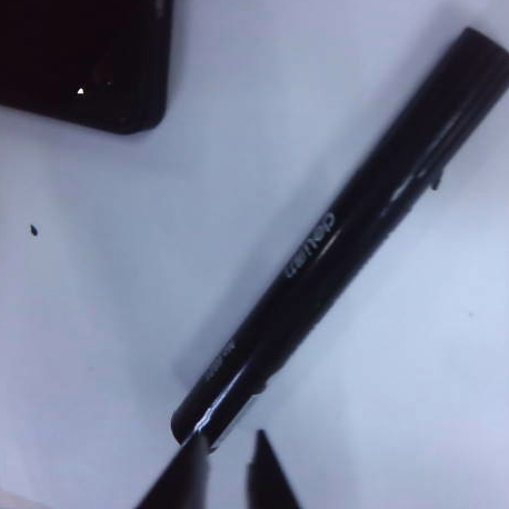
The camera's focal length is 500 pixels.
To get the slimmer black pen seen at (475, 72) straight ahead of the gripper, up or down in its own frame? It's up.
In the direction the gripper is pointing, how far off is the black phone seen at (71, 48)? That'd be 8 centimetres.
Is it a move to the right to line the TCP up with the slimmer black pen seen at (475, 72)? Yes.
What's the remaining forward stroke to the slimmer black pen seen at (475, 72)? I'd say 5 centimetres.
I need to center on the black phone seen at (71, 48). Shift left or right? Left, I think.
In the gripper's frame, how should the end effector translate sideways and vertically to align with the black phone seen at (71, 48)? It's 5 centimetres left and 6 centimetres up in the gripper's frame.
